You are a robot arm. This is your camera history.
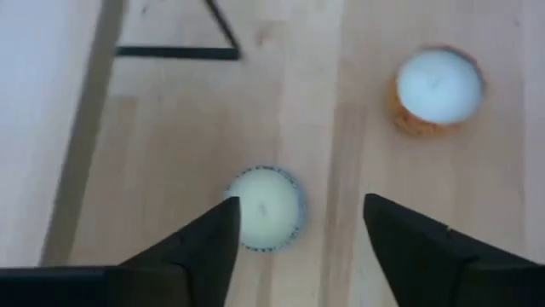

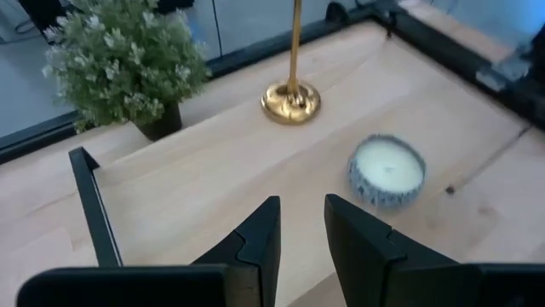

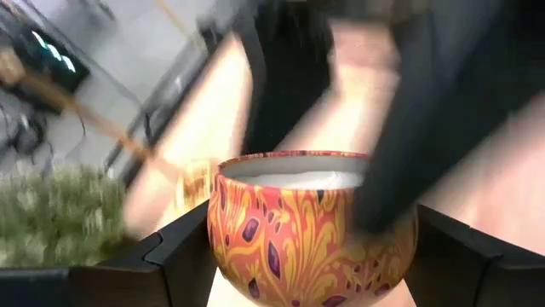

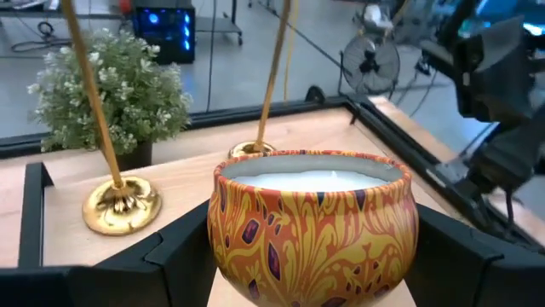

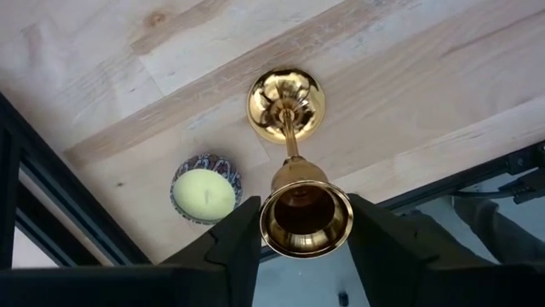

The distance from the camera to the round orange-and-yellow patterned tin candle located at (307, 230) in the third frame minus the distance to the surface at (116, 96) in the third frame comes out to -1966 mm.
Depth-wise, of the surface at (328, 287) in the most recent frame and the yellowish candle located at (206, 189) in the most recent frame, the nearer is the yellowish candle located at (206, 189) in the most recent frame.
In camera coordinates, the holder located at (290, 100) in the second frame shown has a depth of 297 mm.
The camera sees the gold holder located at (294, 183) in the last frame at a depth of 90 mm.
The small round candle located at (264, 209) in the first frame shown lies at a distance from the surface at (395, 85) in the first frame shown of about 128 mm.
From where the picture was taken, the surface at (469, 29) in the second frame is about 630 mm away.
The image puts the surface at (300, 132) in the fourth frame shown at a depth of 641 mm.
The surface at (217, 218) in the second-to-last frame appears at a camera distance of 74 mm.
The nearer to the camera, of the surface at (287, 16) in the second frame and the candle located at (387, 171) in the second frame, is the candle located at (387, 171) in the second frame.
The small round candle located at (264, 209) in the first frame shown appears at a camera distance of 196 mm.
